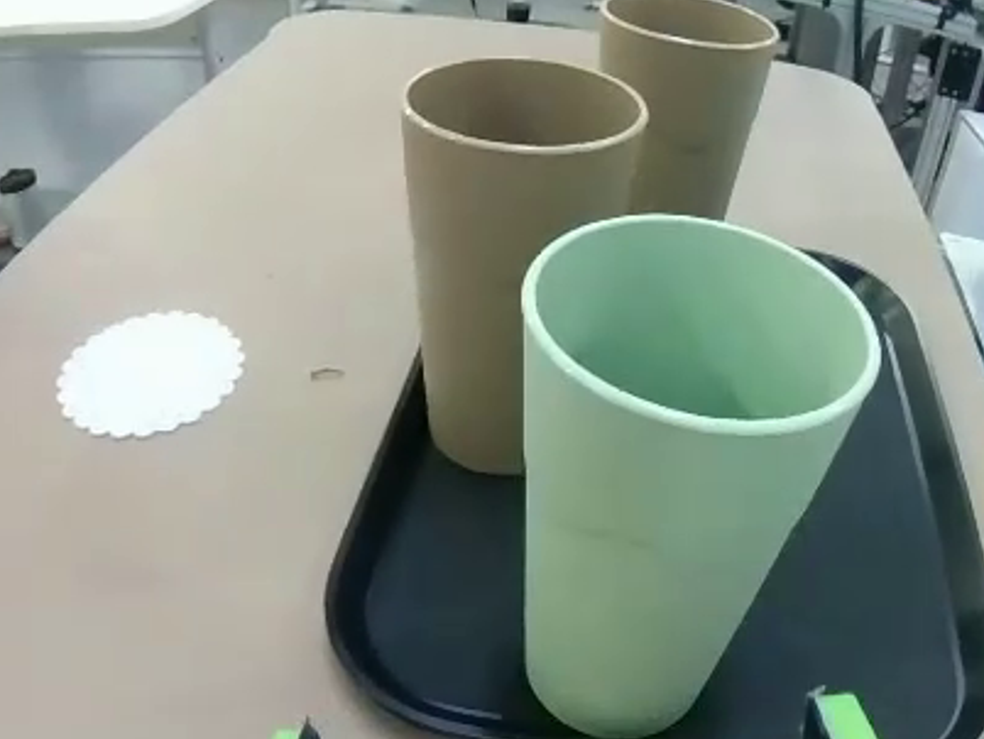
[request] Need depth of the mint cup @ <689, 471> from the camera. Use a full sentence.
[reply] The mint cup @ <689, 471> sits 7.3 in from the camera.
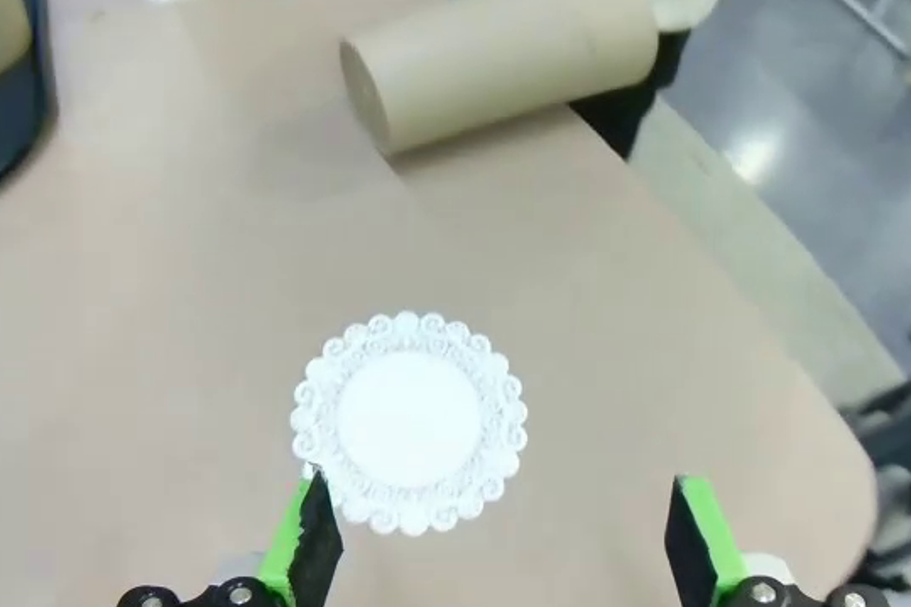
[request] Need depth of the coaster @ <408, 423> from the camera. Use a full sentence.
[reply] The coaster @ <408, 423> sits 9.9 in from the camera.
